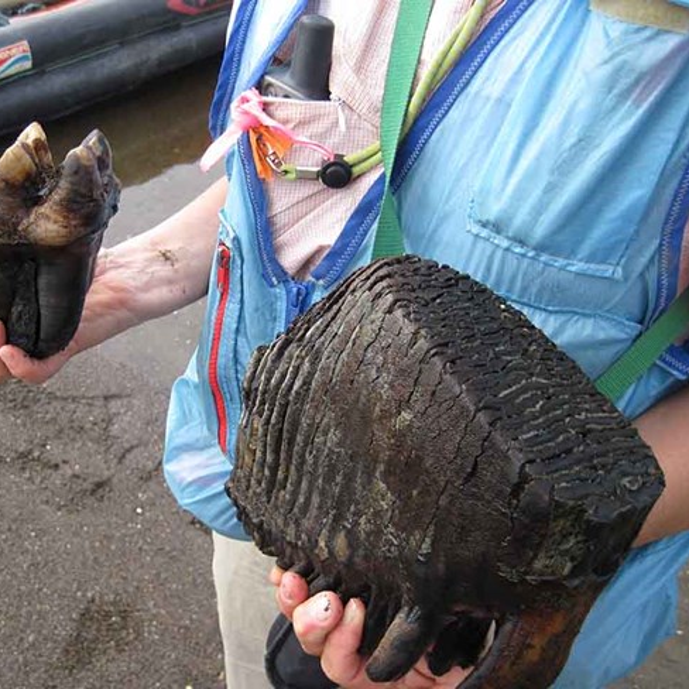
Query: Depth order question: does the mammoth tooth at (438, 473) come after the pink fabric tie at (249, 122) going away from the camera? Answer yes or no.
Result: No
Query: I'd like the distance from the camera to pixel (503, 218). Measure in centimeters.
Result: Roughly 73.0 cm
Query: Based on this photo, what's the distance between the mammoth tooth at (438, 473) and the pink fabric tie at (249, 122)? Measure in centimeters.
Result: Roughly 25.0 cm
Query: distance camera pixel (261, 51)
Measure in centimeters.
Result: Roughly 83.2 cm
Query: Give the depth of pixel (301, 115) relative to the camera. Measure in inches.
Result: Roughly 31.9 in
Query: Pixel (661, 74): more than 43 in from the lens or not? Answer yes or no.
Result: No
